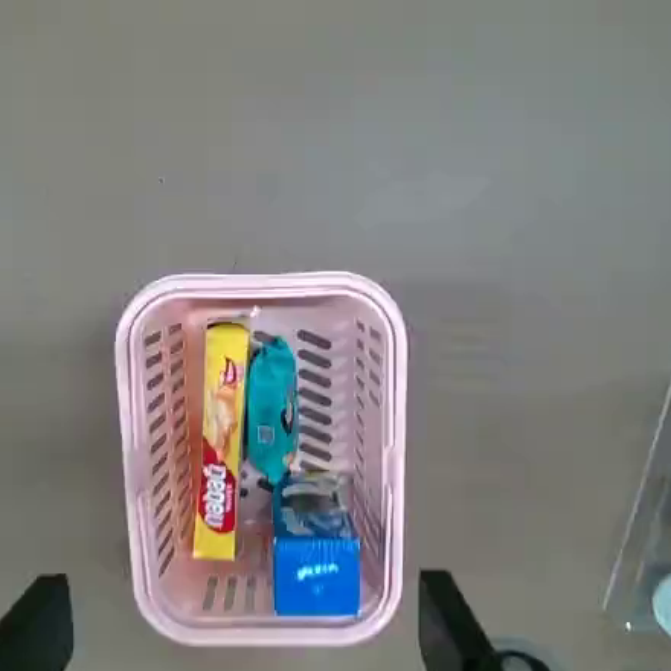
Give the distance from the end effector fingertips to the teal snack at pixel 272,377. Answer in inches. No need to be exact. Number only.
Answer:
14
